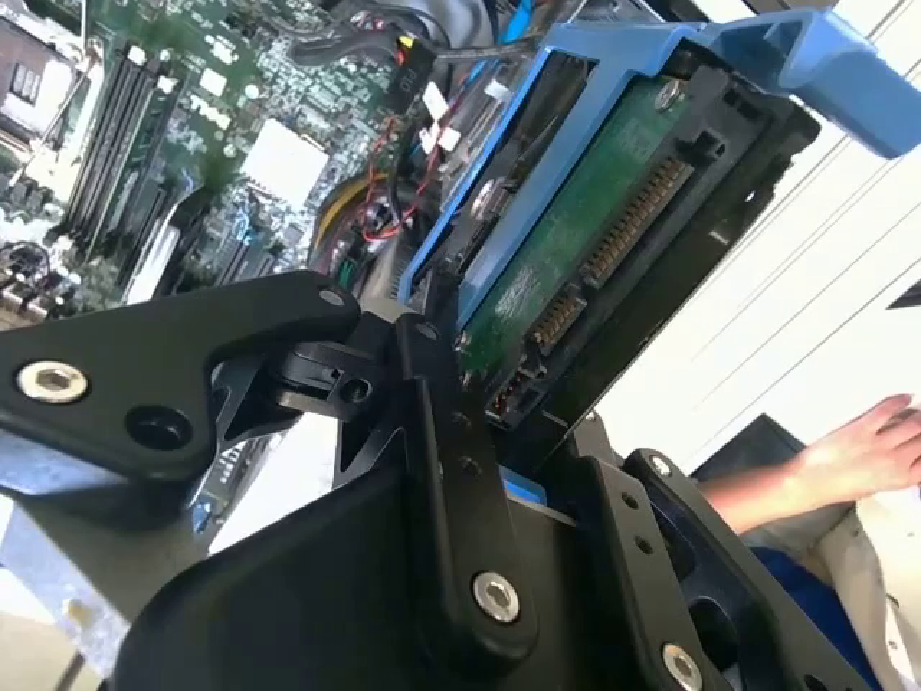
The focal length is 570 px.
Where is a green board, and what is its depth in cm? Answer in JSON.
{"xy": [570, 226], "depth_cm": 11.5}
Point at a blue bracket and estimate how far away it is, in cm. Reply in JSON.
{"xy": [803, 53], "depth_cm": 7.7}
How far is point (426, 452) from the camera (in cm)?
8.3
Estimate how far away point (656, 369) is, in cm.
51.2
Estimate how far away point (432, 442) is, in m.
0.084
